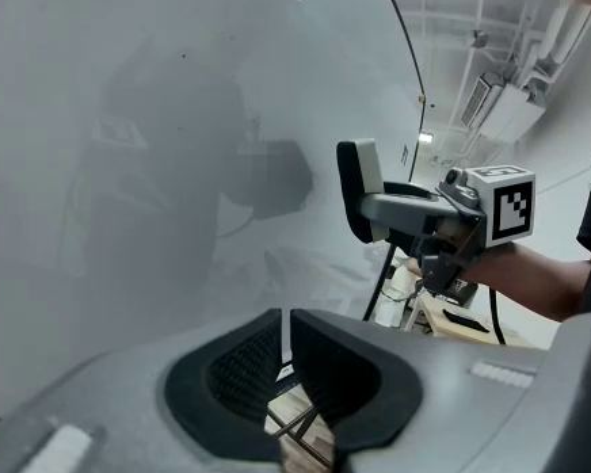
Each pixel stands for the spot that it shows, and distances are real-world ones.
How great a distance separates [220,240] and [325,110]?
22.6 centimetres

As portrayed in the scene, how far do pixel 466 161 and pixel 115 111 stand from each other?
17.017 feet

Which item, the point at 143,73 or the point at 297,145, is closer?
the point at 143,73

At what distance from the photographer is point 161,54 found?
0.101m

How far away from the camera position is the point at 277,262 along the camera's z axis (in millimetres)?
280

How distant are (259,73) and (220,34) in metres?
0.055

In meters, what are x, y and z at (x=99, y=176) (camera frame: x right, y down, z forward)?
(-0.139, -0.039, 0.106)

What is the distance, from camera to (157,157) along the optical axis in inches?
5.22

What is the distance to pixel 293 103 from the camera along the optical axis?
0.211 meters

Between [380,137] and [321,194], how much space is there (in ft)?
0.807

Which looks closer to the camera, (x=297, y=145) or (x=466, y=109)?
(x=297, y=145)

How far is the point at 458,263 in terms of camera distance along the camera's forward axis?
19.0cm

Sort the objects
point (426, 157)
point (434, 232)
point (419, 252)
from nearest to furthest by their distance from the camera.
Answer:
point (434, 232) → point (419, 252) → point (426, 157)

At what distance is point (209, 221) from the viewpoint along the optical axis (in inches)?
7.31

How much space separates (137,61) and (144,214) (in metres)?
0.119

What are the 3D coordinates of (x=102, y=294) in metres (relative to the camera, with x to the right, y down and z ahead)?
(-0.158, 0.053, 0.129)

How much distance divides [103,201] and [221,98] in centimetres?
13.0

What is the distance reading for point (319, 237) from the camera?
1.118ft

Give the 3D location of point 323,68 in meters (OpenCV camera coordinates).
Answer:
(0.041, -0.228, 0.224)

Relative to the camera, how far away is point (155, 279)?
0.162m

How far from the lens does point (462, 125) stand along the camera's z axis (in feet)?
8.250

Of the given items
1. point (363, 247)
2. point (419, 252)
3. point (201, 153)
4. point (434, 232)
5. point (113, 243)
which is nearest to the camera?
point (113, 243)
